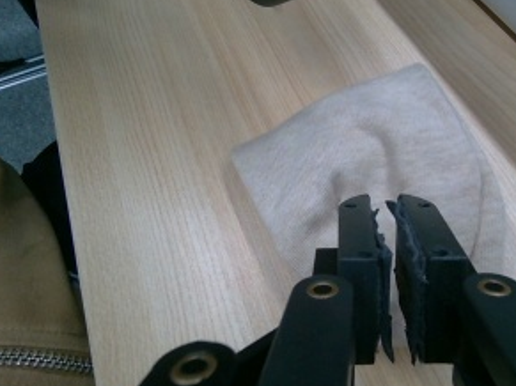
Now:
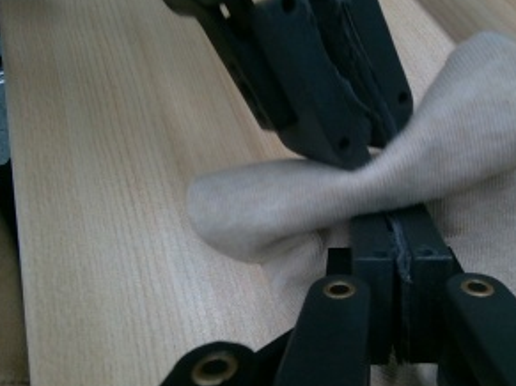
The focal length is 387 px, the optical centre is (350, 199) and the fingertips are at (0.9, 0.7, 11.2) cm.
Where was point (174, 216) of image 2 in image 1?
[194, 197]
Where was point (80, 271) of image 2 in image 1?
[120, 241]
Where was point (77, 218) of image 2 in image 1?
[115, 198]
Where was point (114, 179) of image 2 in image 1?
[144, 167]
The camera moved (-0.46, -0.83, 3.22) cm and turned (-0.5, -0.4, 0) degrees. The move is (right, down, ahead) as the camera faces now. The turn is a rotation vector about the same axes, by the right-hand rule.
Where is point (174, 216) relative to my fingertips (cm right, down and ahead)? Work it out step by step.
Same point in image 1: (194, 197)
Lens distortion: small
Corrected for the turn = (194, 197) rotated by (0.5, 0.4, 0) degrees = (197, 194)
Shift in x = 197 - 174 = 23 px
Pixels from centre = 197 - 350 = -153 px
Depth = (focal length * move right - pixels from centre * move ahead) / shift = (387 * (-0.46) - (-153) * 3.22) / 23 = (-178.02 - (-492.66)) / 23 = 314.64 / 23 = 13.7 cm
Right of the camera = (x - centre x) * depth / focal length = (174 - 350) * 13.7 / 387 = -6.2 cm
Down from the camera = (y - centre y) * depth / focal length = (216 - 199) * 13.7 / 387 = 0.6 cm
Offset = (right, down, depth) - fingertips = (-6.2, 0.6, 13.7) - (0.9, 0.7, 11.2) = (-7.1, -0.1, 2.5) cm
If I closed now, would that point be between the fingertips? no
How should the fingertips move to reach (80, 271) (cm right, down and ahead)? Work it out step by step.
Same point in image 1: (120, 241)
Lens distortion: small
Corrected for the turn = (120, 241) rotated by (0.5, 0.4, 0) degrees = (124, 237)
Shift in x = 124 - 80 = 44 px
Pixels from centre = 124 - 350 = -226 px
Depth = (focal length * move right - pixels from centre * move ahead) / shift = (387 * (-0.46) - (-226) * 3.22) / 44 = (-178.02 - (-727.72)) / 44 = 549.7 / 44 = 12.5 cm
Right of the camera = (x - centre x) * depth / focal length = (80 - 350) * 12.5 / 387 = -8.7 cm
Down from the camera = (y - centre y) * depth / focal length = (271 - 199) * 12.5 / 387 = 2.3 cm
Offset = (right, down, depth) - fingertips = (-8.7, 2.3, 12.5) - (0.9, 0.7, 11.2) = (-9.6, 1.6, 1.3) cm
If I closed now, would that point be between the fingertips? no
